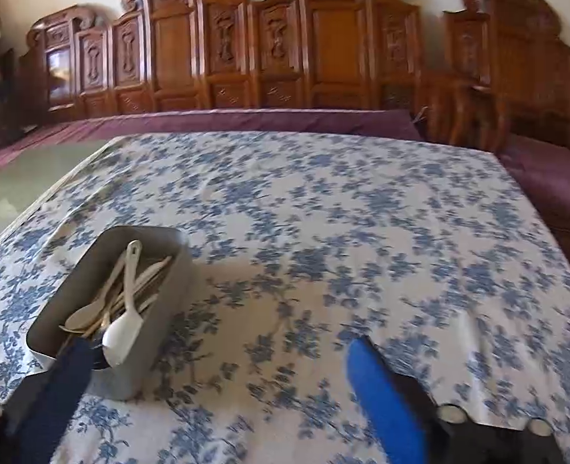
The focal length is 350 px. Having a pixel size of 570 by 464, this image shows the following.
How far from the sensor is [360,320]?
36.2 cm

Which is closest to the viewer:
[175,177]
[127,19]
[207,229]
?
[207,229]

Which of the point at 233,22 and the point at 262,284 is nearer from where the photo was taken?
the point at 262,284

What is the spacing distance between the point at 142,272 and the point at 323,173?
0.371 metres

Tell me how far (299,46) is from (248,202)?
1022mm

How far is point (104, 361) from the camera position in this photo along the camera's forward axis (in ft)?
0.971

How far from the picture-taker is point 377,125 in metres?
1.182

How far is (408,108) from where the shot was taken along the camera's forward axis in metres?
1.314

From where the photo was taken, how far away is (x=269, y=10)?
125.3cm

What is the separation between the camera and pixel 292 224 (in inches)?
19.98

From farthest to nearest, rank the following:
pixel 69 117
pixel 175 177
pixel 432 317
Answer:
pixel 69 117 → pixel 175 177 → pixel 432 317

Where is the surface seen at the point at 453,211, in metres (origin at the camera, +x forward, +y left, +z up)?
(0.537, -0.282, 0.035)

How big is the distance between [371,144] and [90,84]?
1475 mm

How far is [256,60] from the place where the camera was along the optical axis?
1337 millimetres

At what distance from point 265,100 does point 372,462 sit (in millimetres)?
1381

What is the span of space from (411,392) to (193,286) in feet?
1.142

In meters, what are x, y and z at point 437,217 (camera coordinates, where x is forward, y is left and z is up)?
(0.520, -0.243, 0.024)

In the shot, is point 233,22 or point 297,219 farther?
point 233,22

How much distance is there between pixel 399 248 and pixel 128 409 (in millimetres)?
379

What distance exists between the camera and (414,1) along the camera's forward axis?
1.160m

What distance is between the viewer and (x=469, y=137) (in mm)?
830

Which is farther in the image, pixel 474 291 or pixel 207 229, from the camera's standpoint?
pixel 207 229

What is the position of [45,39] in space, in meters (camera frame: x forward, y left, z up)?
(1.398, 1.257, 1.104)
